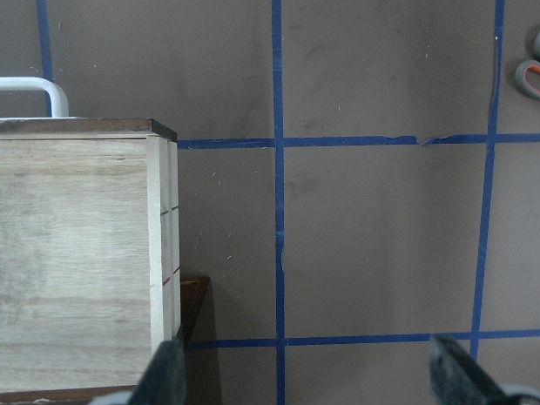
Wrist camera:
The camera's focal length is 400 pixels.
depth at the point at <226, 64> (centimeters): 43.1
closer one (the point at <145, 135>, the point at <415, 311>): point at <145, 135>
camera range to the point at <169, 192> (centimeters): 31.8
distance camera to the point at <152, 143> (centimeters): 28.7
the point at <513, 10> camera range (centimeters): 42.6
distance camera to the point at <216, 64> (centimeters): 43.1
